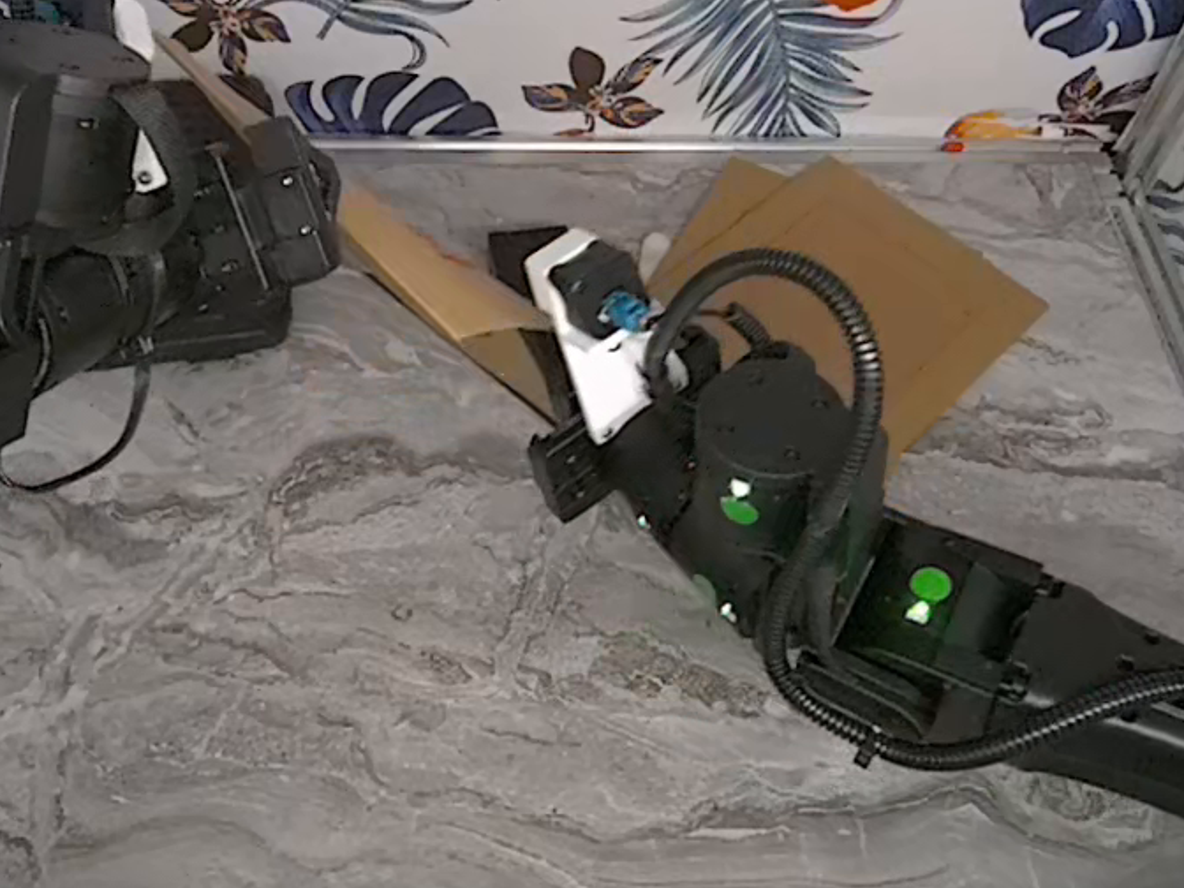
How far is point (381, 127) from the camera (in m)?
1.275
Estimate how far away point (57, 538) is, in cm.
98.9
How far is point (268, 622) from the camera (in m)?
0.946
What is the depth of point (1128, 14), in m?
1.169
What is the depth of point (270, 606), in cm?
95.5
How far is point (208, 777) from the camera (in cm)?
87.6
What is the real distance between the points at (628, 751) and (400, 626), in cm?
18.0
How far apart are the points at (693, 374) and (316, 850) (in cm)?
44.5
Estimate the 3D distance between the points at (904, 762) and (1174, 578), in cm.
58.1
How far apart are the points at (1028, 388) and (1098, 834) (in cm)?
35.9
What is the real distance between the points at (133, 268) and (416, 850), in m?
0.523
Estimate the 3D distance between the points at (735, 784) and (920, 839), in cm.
12.1
